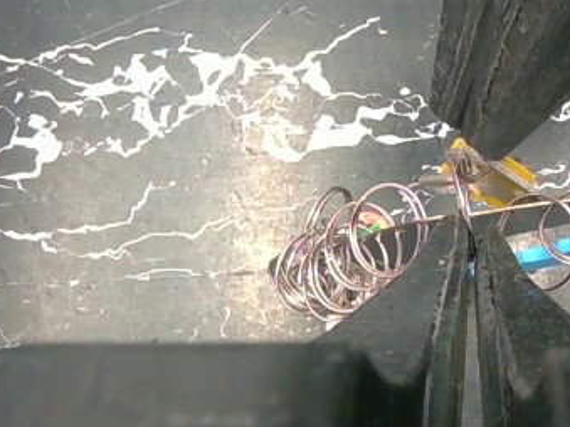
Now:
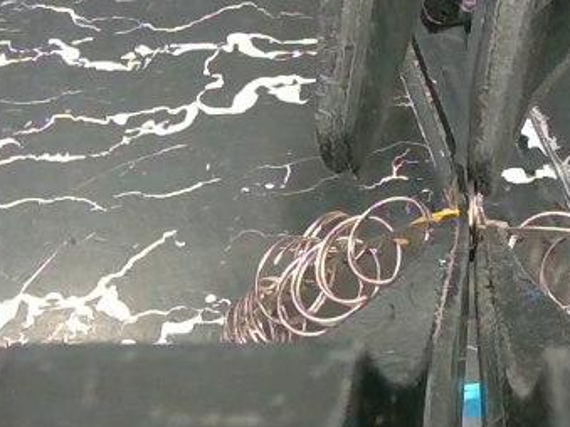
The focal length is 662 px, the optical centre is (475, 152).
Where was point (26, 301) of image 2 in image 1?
[243, 60]
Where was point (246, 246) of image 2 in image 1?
hidden
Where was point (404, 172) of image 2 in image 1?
out of view
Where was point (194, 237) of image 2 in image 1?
[396, 27]
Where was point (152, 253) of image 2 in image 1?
[356, 35]
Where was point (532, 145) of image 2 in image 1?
out of view
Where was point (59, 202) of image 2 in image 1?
out of view
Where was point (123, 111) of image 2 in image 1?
out of view
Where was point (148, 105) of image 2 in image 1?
out of view
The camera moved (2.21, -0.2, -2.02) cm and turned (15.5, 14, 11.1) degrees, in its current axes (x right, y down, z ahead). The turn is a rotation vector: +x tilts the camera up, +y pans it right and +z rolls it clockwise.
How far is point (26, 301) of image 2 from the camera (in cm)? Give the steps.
Same point in image 1: (243, 60)
Lens distortion: too large to triangulate
Depth ≈ 30.8 cm
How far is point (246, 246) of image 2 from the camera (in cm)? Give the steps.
Same point in image 1: hidden, so can't triangulate
Depth ≈ 35.4 cm
